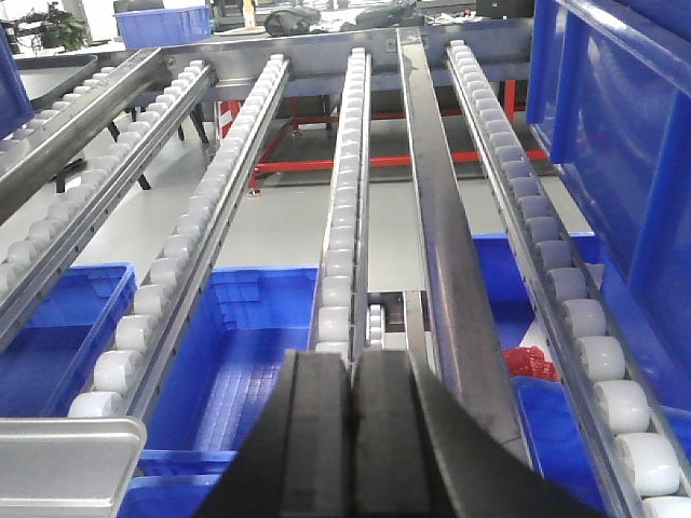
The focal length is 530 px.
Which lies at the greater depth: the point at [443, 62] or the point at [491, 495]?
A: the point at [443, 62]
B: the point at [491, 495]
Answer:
A: the point at [443, 62]
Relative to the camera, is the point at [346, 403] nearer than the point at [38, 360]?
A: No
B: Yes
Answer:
B: Yes
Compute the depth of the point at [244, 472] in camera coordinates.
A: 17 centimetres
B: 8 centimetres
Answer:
B: 8 centimetres
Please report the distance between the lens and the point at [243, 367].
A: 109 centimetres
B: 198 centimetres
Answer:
A: 109 centimetres
